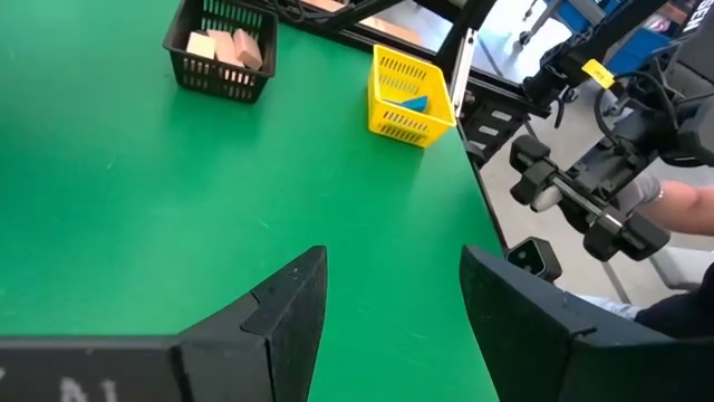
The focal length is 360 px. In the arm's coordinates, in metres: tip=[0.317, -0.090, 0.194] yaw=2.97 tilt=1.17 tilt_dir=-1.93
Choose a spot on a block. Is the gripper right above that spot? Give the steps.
Block: at (249, 57)
Spot straight below the gripper: below the image
Gap right in the image ≈ -0.099 m
Gap up in the image ≈ 0.382 m
Image right, in the arm's axes = (cos(yaw), sin(yaw)) = (cos(2.97), sin(2.97)) = (-0.985, 0.171)
Image up, in the arm's axes = (-sin(yaw), cos(yaw)) = (-0.171, -0.985)
Move = gap right * image right + gap up * image up = -0.099 * (-0.985, 0.171) + 0.382 * (-0.171, -0.985) = (0.032, -0.393) m
Goal = tip + move = (0.317, -0.090) + (0.032, -0.393) = (0.349, -0.483) m
Distance to move = sqrt(0.032^2 + (-0.393)^2) = 0.394 m
Lined up (within 0.02 m)? 0.394 >= 0.02, so no
